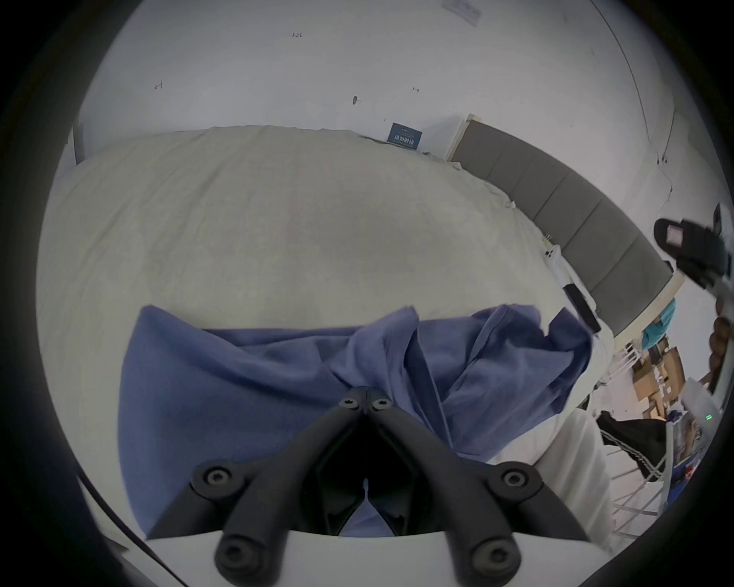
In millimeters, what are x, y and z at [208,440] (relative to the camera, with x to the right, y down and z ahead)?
(-96, 88, 88)

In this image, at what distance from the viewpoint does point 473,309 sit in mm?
258

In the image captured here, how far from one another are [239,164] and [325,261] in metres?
0.308

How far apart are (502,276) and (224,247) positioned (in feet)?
1.366

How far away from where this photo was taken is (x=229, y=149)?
0.372m

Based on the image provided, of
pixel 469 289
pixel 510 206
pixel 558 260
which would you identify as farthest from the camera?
pixel 510 206

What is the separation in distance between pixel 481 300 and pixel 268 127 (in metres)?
0.921

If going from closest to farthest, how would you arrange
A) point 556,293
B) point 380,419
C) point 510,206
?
point 380,419
point 556,293
point 510,206

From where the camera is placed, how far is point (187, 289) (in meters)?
0.153

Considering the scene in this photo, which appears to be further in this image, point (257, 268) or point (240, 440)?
point (257, 268)

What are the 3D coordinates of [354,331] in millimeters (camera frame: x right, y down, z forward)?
(-11, 32, 183)

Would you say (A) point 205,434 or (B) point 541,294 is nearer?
(A) point 205,434

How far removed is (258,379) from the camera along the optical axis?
11.7 cm

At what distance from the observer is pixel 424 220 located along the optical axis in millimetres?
365

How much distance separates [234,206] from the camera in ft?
0.786

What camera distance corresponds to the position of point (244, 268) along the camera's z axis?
189mm

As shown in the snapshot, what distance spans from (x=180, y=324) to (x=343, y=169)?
0.429 metres

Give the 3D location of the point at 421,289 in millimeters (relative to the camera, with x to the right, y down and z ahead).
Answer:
(64, -6, 250)

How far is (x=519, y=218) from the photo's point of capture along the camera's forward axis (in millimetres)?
601

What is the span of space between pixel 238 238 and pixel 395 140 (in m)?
1.087

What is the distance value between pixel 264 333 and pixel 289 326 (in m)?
0.026

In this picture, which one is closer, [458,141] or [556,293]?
[556,293]

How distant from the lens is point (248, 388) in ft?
0.378
